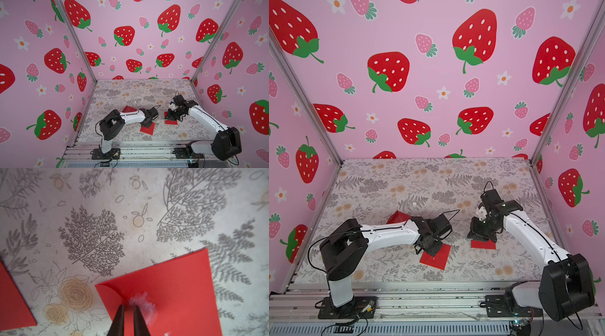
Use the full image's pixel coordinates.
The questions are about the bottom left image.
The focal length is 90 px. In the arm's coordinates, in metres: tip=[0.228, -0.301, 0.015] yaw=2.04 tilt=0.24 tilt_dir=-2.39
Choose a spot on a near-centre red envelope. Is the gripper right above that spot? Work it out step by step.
Near-centre red envelope: at (174, 284)
Going straight down, the gripper lands at: (131, 306)
Gap right in the picture ≈ 0.042 m
Gap up in the picture ≈ 0.025 m
Picture right, in the arm's axes = (cos(yaw), sin(yaw)) = (cos(2.04), sin(2.04)) = (-0.452, 0.892)
Picture up, in the arm's axes = (-sin(yaw), cos(yaw)) = (-0.892, -0.452)
Move = gap right × picture right + gap up × picture up = 0.042 × (-0.452, 0.892) + 0.025 × (-0.892, -0.452) = (-0.041, 0.026) m
Goal = tip + move = (0.228, -0.301) + (-0.041, 0.026) = (0.187, -0.275) m
Length of the move = √((-0.041)² + 0.026²) = 0.049 m
Lined up (within 0.02 m)? 0.049 ≥ 0.02, so no
